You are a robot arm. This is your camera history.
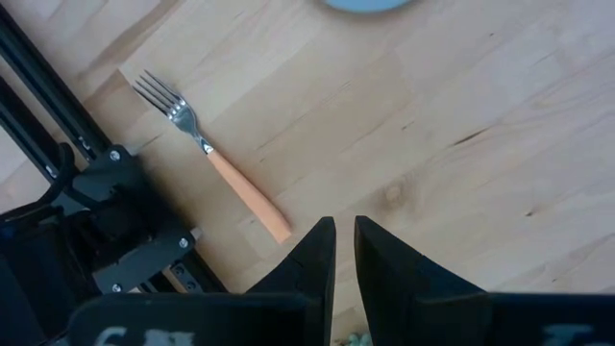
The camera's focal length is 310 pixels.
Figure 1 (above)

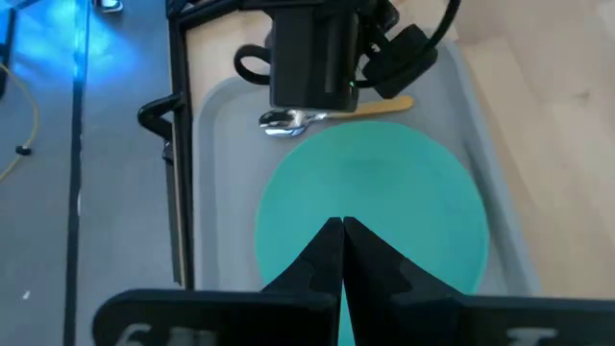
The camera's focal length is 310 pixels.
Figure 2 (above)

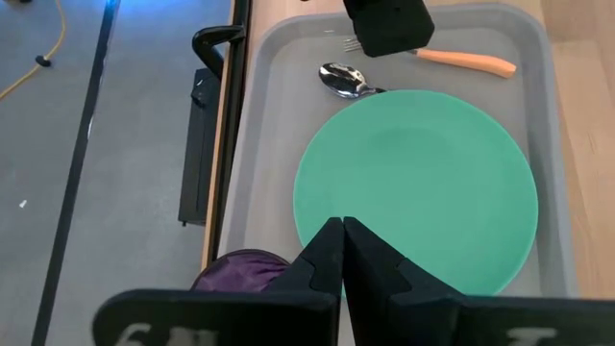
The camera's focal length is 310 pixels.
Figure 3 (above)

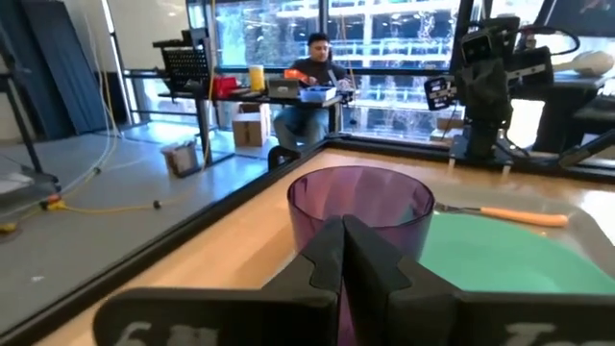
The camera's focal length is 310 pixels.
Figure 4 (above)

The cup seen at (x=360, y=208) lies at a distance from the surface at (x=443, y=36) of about 338.1 centimetres.
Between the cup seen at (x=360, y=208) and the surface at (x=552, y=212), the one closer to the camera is the cup seen at (x=360, y=208).
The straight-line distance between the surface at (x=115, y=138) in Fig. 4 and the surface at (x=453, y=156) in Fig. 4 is 441.7 centimetres.
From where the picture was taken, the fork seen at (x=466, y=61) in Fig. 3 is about 37.0 centimetres away.
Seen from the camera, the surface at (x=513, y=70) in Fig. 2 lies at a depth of 36.0 centimetres.
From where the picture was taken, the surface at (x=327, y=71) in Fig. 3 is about 40.2 centimetres away.
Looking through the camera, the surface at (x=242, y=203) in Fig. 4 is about 52.5 centimetres away.
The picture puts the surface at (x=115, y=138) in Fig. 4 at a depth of 403.1 centimetres.
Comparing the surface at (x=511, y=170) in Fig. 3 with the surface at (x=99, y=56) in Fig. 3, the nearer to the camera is the surface at (x=511, y=170) in Fig. 3.
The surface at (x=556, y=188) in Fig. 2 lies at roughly 31.4 centimetres from the camera.
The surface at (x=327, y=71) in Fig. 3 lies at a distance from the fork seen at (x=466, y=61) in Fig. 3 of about 16.8 centimetres.
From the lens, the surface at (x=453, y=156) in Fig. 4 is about 69.2 centimetres away.
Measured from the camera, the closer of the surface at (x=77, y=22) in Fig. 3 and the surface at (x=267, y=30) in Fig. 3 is the surface at (x=267, y=30) in Fig. 3.
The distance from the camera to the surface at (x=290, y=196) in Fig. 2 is 38.1 centimetres.
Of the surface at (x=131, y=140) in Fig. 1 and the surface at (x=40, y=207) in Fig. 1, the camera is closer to the surface at (x=40, y=207) in Fig. 1.
